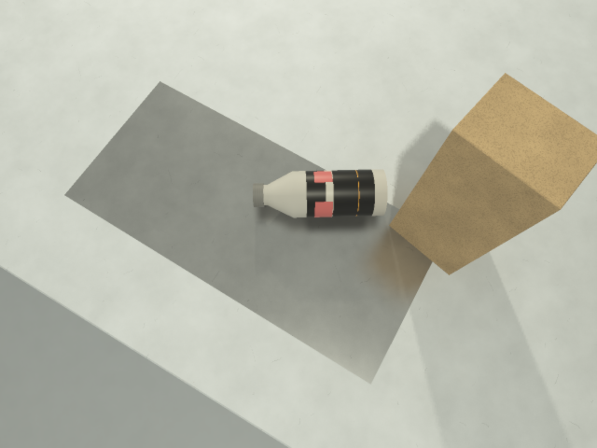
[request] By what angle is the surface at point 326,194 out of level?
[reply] 25°
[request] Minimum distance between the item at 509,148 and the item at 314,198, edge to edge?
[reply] 12 millimetres
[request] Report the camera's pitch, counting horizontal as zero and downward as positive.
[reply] 71°
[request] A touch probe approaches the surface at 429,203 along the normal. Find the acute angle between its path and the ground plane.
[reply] 0°
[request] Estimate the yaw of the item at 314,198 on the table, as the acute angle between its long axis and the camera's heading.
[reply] 88°
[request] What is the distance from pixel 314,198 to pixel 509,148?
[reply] 232 millimetres
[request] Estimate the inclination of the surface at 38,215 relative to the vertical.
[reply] 90°
